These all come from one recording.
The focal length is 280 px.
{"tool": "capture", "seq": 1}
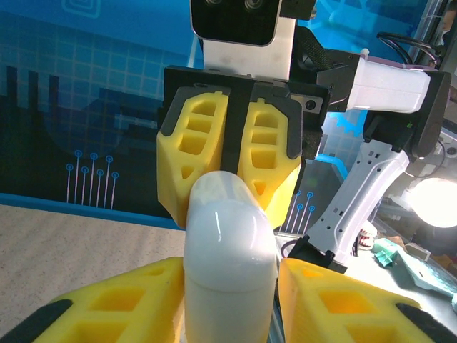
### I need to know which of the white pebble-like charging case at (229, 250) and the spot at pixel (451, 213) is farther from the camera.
the spot at pixel (451, 213)

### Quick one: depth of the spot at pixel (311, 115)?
0.168m

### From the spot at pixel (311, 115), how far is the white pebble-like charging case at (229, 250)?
0.125m

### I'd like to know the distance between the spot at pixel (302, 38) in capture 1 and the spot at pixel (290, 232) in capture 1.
0.642m

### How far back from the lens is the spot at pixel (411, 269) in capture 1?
0.684m

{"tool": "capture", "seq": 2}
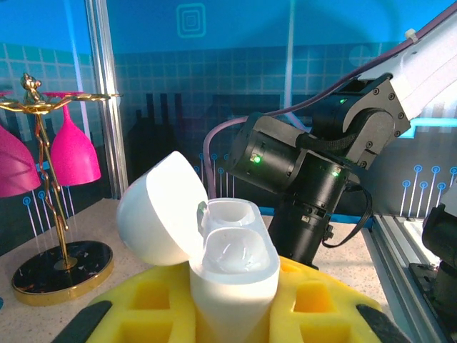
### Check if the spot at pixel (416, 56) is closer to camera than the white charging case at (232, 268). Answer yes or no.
no

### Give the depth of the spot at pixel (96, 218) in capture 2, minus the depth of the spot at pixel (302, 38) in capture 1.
0.473m

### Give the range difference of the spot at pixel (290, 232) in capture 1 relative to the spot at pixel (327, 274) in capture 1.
0.716m

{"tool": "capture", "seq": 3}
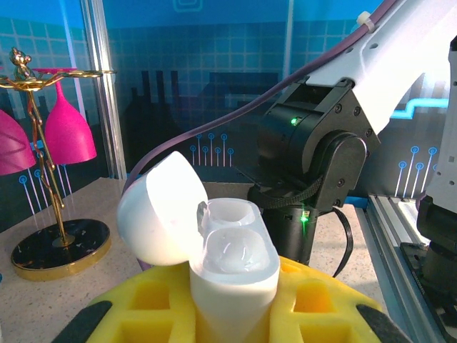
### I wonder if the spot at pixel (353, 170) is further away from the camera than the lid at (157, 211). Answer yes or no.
yes

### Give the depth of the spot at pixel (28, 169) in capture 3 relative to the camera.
0.604m

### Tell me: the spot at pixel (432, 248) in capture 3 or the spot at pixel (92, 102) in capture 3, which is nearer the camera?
the spot at pixel (432, 248) in capture 3

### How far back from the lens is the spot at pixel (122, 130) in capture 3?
0.835m

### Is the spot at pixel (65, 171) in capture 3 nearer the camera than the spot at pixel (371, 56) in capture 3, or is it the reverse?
the spot at pixel (371, 56) in capture 3

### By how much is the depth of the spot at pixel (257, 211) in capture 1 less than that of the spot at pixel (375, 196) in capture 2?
0.605m

